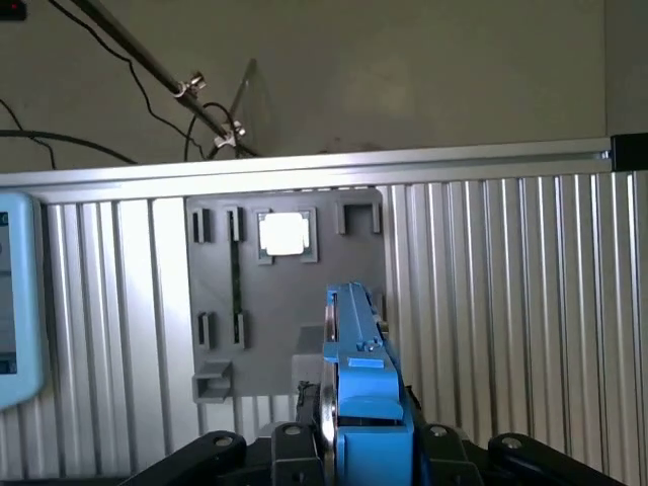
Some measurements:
I want to know how far the spot at pixel <482, 132> is from the grey fixture plate seen at <273, 303>. Answer: 1.10 m
The grey fixture plate seen at <273, 303> closer than 1 m to the lens? Return a boolean. Answer: True
Give me the depth of the spot at pixel <144, 106>. Answer: 1.27 m
I'm checking: the spot at pixel <482, 132> further than 3 m from the camera? Return a boolean. Answer: False
How far is the spot at pixel <138, 15> from me, looking through this camera? Answer: 1.27 m
If I'm looking through this camera, how far away is the spot at pixel <139, 225>? Answer: 0.43 m
